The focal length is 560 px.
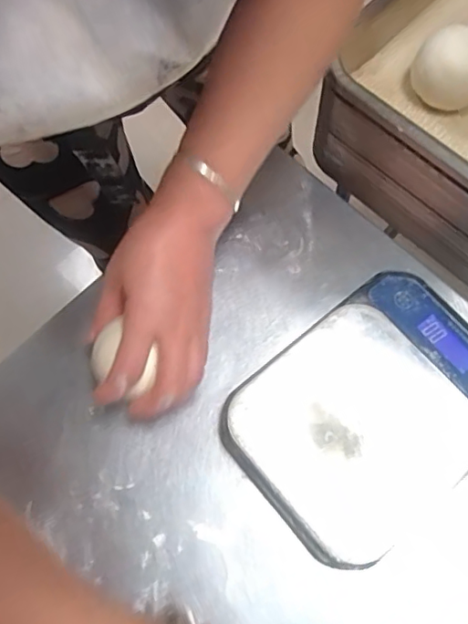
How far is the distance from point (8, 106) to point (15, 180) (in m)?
0.440

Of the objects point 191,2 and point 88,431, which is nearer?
point 191,2

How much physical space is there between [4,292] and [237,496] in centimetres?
91.6

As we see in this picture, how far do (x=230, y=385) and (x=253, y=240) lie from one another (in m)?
0.128

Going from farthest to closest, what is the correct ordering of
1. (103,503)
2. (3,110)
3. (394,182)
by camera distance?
(394,182) → (103,503) → (3,110)

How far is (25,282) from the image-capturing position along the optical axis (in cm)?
120.8

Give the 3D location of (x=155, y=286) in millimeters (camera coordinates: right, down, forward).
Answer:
(-51, -17, 373)

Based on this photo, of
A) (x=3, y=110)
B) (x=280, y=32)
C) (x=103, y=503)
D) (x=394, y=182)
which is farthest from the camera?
(x=394, y=182)

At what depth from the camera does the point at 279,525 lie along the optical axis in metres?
0.404

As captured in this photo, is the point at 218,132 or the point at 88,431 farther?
the point at 88,431

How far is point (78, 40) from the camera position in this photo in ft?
0.778

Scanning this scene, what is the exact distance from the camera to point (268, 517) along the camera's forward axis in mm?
408

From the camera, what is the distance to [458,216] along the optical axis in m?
0.436

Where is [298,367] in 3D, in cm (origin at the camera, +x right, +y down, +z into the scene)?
(4.9, 4.2, 41.2)

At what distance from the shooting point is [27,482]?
16.48 inches

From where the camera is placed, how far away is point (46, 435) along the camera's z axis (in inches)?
17.02

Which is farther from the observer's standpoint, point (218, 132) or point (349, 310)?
point (349, 310)

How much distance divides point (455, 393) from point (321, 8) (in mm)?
273

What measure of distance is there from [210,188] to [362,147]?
168 mm

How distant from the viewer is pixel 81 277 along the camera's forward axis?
4.160 ft

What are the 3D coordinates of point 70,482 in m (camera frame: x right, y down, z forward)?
(-0.121, 0.128, 0.420)

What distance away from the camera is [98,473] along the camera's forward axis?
1.384ft

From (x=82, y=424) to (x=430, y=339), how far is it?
0.914 ft
